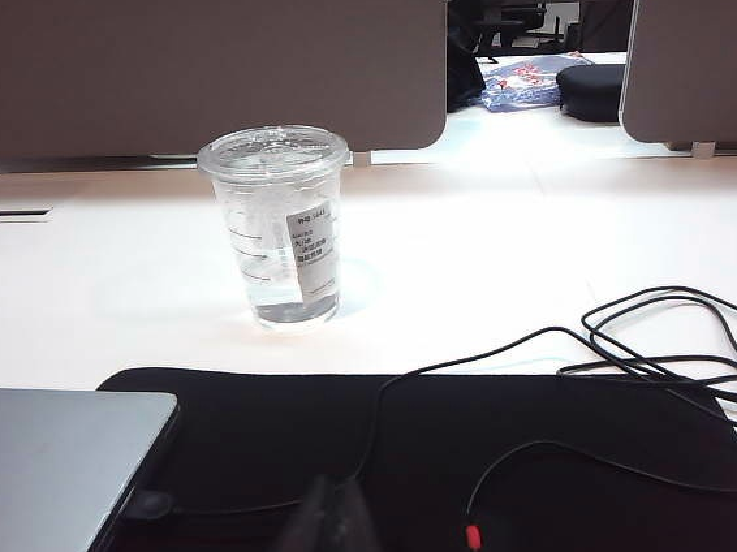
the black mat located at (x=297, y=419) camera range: 324 millimetres.
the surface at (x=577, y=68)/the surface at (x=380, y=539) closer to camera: The surface at (x=380, y=539).
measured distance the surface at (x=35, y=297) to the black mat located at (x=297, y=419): 277 millimetres.
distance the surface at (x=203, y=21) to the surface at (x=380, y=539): 561 millimetres.
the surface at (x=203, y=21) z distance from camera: 629 millimetres.
